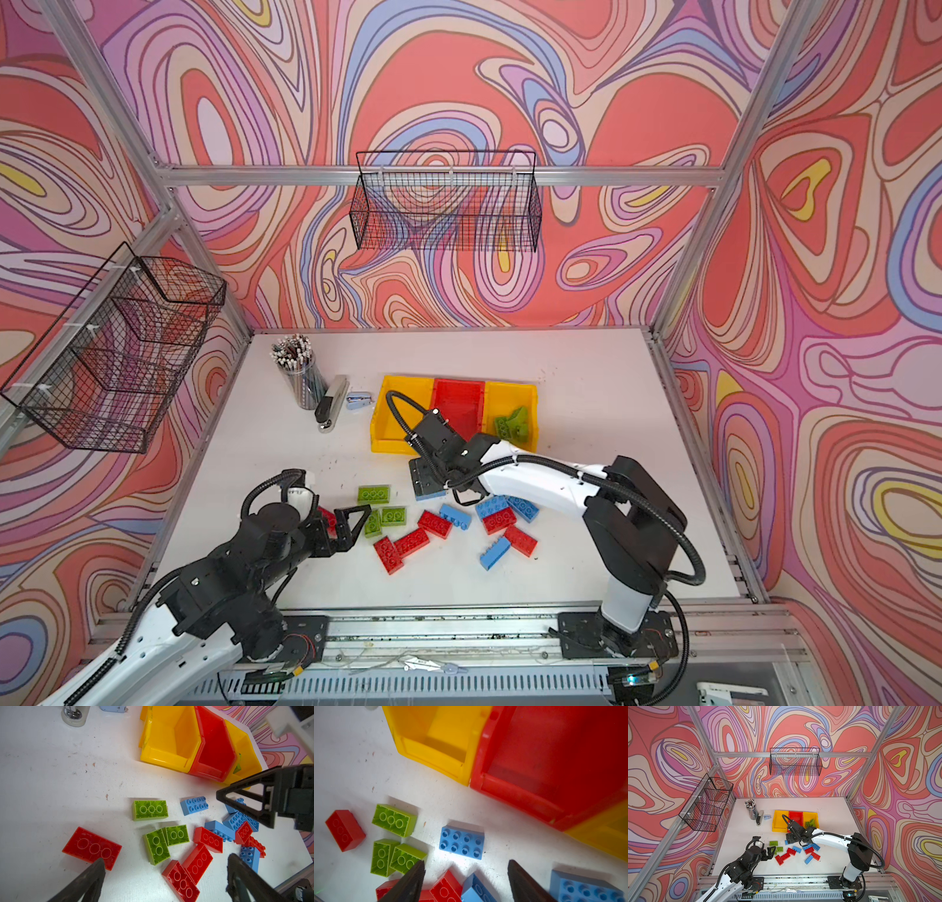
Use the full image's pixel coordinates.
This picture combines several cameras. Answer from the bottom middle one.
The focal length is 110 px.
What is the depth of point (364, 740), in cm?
21.7
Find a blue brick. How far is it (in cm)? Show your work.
Position in the image: (461, 841)
Opposite edges: (440, 837), (483, 846)
Apparent span = √((483 − 440)² + (846 − 837)²) = 44 px
Actual span ≈ 6.4 cm
Depth = focal length × actual span / apparent span = 110 × 6.4 / 44 = 16.0 cm
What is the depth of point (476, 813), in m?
0.17
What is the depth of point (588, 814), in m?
0.10
